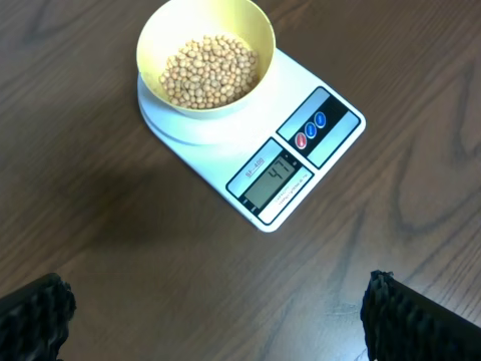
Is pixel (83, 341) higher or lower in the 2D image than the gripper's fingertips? In the 2D image, pixel (83, 341) appears lower than the gripper's fingertips.
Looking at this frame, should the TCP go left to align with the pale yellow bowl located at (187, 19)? Yes
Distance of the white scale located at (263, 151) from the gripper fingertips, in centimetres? roughly 23.0 cm
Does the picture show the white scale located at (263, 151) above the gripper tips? Yes.
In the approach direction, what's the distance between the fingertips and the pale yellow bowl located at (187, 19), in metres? Around 0.273 m forward.
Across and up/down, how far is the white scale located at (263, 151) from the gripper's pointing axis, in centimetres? Move the gripper 4.2 cm right and 4.1 cm down.
